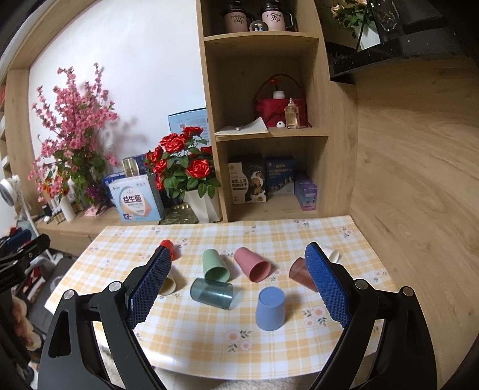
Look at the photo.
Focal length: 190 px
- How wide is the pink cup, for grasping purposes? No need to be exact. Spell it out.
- Seven centimetres.
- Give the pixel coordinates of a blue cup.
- (270,307)
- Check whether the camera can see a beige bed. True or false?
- False.
